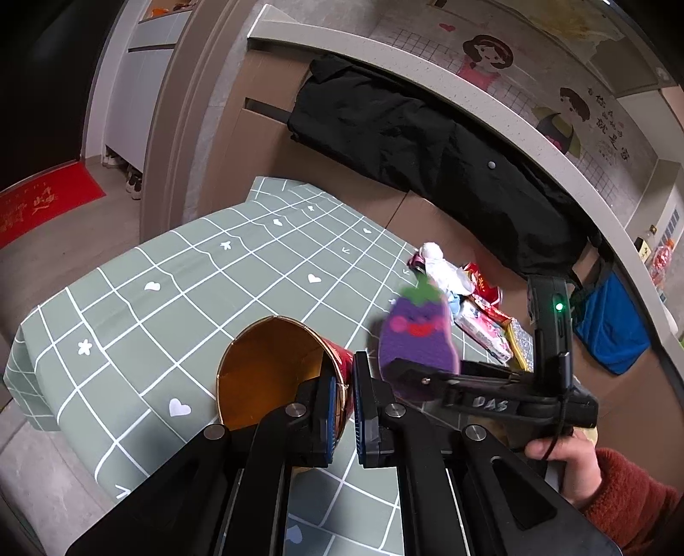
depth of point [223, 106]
The camera is 487 mm from point [223, 106].

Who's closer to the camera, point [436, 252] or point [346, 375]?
Point [346, 375] sits closer.

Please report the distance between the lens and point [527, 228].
369 mm, roughly.

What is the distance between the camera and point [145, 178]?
The camera is 523 mm from point [145, 178].

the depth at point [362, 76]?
I'd say 368 mm.

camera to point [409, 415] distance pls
It's roughly 74 mm from the lens.

